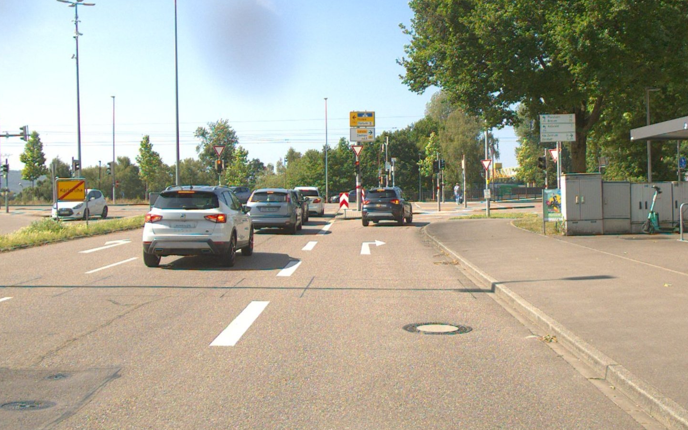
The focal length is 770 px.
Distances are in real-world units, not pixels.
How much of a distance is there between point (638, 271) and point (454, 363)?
253 inches

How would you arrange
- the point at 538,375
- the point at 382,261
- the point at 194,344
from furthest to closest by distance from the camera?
the point at 382,261 > the point at 194,344 > the point at 538,375

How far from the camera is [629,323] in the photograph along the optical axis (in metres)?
7.96

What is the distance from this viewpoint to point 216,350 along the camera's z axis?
7.49 m

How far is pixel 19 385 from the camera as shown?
631 cm

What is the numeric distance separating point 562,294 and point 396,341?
3.39 meters

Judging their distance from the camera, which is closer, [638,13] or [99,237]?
[638,13]

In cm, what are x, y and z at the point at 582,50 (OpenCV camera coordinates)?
(630, -414, 2000)

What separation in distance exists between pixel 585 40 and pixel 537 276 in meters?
9.87

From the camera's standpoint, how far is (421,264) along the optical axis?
51.8 ft

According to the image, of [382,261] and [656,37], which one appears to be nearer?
[382,261]

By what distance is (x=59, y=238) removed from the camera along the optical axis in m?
22.5

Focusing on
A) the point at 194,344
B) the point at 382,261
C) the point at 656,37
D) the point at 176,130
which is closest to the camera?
the point at 194,344

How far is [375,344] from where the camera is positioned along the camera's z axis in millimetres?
7722

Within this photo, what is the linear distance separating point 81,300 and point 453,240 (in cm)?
1225

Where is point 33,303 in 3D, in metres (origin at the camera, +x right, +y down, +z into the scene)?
(-4.19, 1.14, 10.73)

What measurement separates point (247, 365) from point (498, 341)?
2.58m

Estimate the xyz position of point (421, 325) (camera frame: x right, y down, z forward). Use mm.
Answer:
(895, 1209, 8873)

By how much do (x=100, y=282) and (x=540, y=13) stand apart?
14.2 meters

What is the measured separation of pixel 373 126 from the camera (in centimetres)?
5048

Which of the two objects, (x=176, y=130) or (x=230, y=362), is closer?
(x=230, y=362)

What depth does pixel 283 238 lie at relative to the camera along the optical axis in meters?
24.2

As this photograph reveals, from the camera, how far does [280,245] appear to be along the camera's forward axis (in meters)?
21.1
